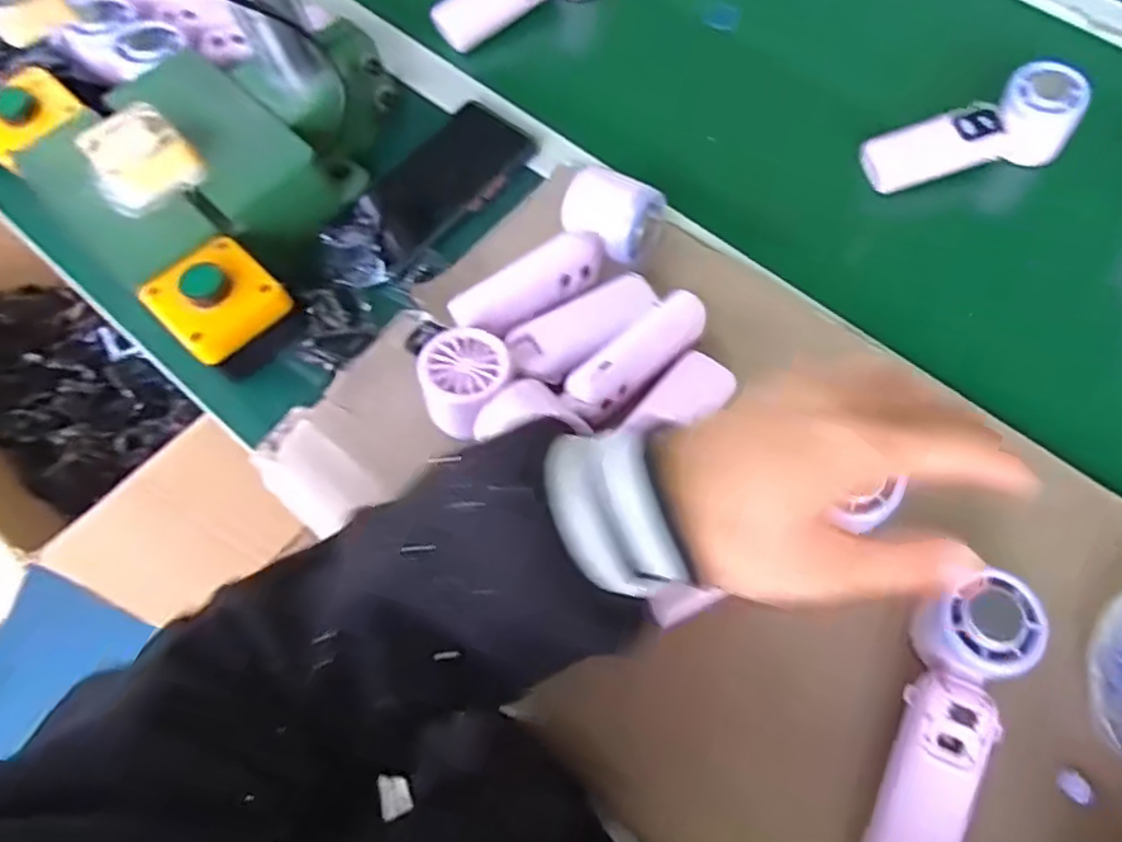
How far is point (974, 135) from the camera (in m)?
0.525
